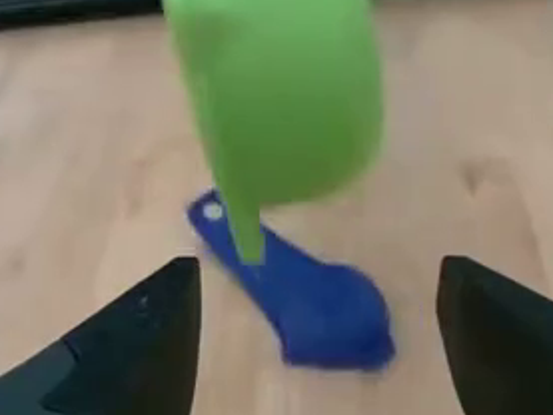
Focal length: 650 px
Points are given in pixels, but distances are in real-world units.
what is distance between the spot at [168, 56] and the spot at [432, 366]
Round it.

Estimated: 31 cm.

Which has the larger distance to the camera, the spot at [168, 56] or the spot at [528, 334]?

The spot at [168, 56], it's more distant.

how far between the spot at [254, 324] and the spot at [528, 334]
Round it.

Just about 25 cm.

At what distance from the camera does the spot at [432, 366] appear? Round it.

Around 29 cm.

